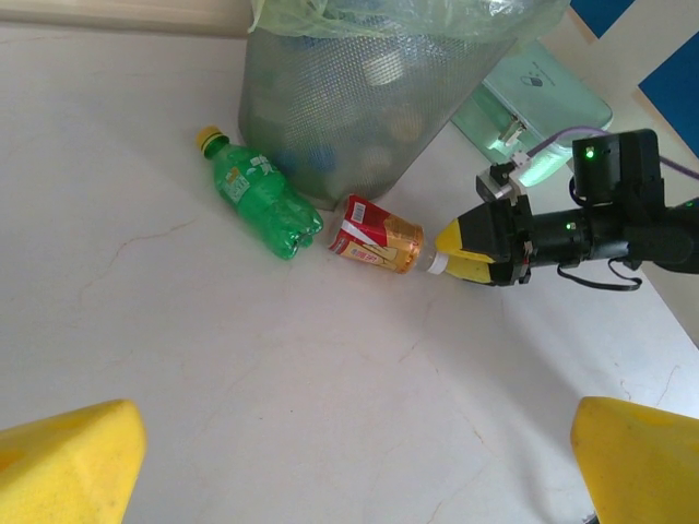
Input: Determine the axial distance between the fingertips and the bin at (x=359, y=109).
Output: 32.0 cm.
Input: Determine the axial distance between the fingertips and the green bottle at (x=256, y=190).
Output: 33.3 cm.
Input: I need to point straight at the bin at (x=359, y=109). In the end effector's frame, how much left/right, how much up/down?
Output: Right: 0.4 cm, up: 3.0 cm.
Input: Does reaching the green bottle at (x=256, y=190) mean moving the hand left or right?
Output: Left.
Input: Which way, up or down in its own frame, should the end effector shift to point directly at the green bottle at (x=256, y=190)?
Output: Down.
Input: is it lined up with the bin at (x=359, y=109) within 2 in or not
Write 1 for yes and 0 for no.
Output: 1
